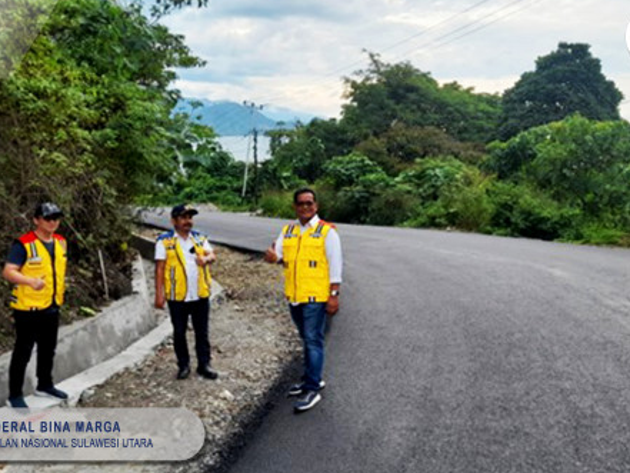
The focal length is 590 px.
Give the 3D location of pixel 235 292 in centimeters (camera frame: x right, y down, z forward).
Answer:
(-139, 97, 1025)

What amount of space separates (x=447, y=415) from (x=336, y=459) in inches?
42.9

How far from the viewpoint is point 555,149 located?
21.2m

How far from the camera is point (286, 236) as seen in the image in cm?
519

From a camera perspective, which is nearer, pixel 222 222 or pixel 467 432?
pixel 467 432

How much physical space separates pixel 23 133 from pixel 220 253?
362 inches

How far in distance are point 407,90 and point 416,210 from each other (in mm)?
24318

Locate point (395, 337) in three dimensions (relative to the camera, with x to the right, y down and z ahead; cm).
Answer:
(95, 120, 694)

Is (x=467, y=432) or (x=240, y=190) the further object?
(x=240, y=190)

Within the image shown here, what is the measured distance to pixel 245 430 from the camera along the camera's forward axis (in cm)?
462

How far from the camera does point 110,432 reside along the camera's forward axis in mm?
4612

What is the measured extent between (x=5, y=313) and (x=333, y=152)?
4173cm

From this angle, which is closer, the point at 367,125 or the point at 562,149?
the point at 562,149

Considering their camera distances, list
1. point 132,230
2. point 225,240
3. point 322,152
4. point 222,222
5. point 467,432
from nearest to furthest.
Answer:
point 467,432
point 132,230
point 225,240
point 222,222
point 322,152

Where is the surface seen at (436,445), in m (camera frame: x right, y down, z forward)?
(0.86, 1.47, 4.13)

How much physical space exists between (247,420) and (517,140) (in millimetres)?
26981

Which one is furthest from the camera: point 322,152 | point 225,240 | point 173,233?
point 322,152

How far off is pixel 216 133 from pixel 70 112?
427 centimetres

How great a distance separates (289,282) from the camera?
202 inches

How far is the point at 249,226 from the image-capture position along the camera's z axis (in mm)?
24633

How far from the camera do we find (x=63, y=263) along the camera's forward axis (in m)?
4.95

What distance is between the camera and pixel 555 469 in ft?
12.3

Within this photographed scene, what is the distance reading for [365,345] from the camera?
674cm
